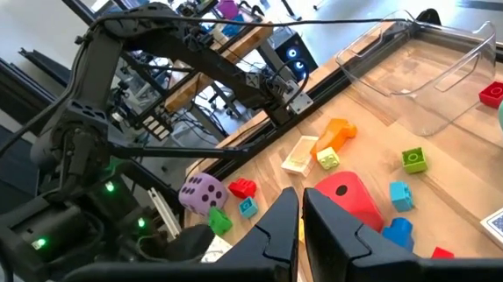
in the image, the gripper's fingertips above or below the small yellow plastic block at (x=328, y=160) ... below
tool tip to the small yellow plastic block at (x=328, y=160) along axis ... 0.411 metres
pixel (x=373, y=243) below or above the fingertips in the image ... below
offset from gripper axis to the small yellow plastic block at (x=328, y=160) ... 0.085 metres to the right, then 0.143 metres down
